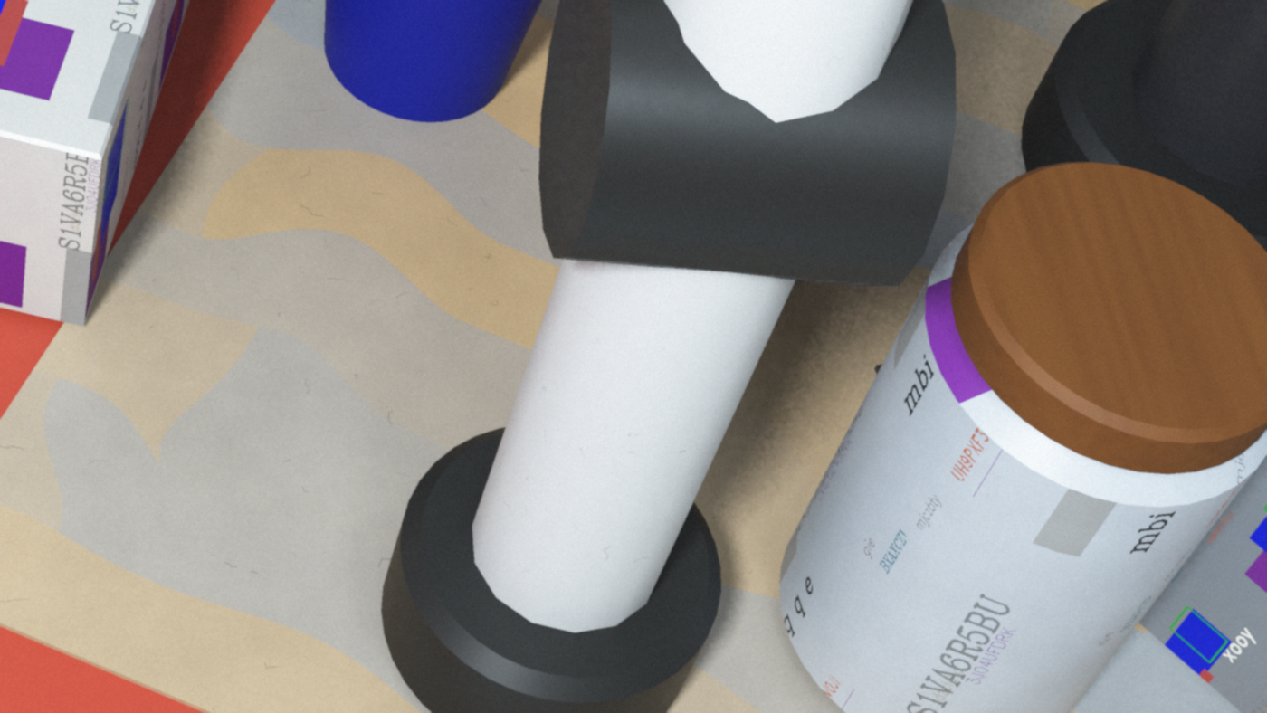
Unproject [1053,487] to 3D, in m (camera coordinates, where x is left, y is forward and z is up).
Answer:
(-0.085, 0.498, -0.027)

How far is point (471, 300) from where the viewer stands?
2.093 feet

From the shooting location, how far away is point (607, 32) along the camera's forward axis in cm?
41.4

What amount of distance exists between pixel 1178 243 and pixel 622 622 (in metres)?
0.147

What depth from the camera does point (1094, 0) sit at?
77.2 cm

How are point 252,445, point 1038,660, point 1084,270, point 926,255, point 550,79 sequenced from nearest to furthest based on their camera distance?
1. point 550,79
2. point 1084,270
3. point 1038,660
4. point 252,445
5. point 926,255

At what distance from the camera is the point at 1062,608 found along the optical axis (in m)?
0.529

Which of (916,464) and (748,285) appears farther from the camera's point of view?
(916,464)

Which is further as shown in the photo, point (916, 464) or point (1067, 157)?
point (1067, 157)

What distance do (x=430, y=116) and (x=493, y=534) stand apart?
17.3 cm

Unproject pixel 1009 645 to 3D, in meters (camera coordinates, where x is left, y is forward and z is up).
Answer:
(-0.083, 0.541, -0.064)

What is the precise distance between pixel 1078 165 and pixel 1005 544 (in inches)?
3.27

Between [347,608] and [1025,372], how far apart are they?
177mm

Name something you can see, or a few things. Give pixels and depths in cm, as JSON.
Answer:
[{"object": "jar", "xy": [1035, 449], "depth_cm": 49.7}]

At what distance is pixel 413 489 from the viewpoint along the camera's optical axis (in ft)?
1.961

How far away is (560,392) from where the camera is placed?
19.19 inches

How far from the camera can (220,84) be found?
0.664 metres

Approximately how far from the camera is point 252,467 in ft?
1.937
